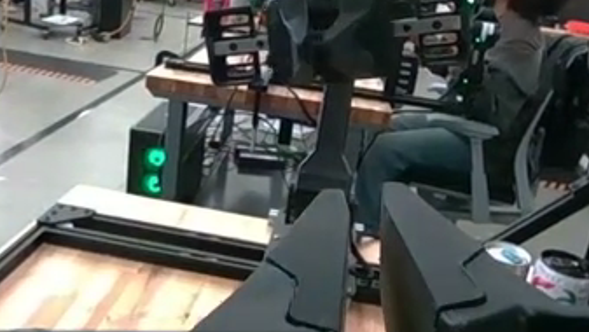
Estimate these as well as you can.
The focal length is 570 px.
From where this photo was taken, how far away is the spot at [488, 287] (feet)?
Around 0.2 ft.
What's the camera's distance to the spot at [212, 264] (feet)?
Its depth is about 2.6 ft.
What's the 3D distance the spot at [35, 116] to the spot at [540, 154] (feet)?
approx 10.0 ft
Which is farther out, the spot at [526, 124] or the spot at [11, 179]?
the spot at [11, 179]
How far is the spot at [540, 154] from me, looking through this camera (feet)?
6.5 ft, roughly.
